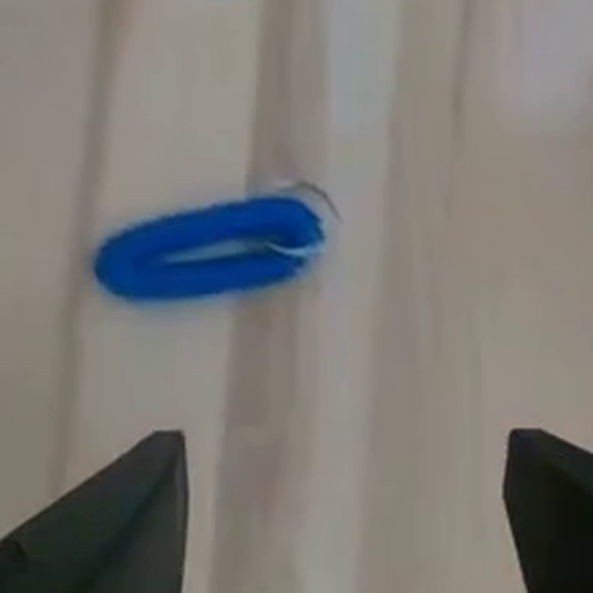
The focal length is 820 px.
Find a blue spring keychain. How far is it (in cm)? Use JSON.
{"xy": [204, 252], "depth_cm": 22.5}
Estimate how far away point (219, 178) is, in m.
0.232
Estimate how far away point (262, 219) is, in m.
0.225
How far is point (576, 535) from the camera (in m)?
0.085
